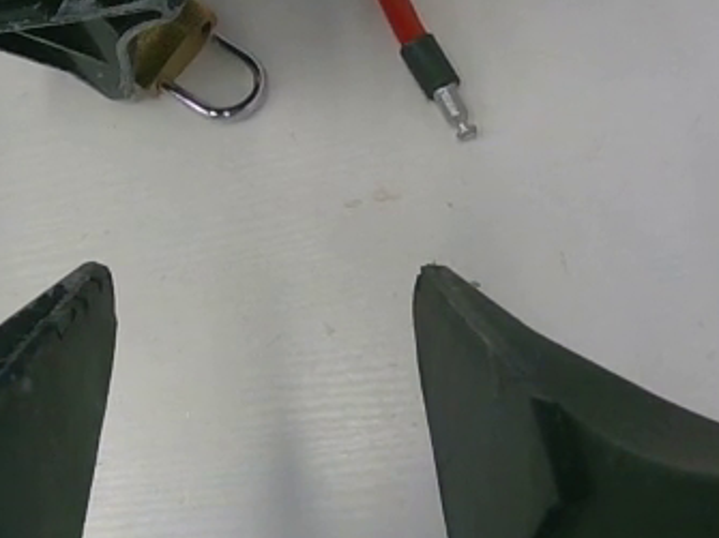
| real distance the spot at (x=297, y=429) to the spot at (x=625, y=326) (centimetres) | 13.4 |
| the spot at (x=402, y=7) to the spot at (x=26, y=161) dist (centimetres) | 18.5 |
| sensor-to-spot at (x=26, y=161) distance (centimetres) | 36.9 |
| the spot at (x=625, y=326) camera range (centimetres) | 33.9 |
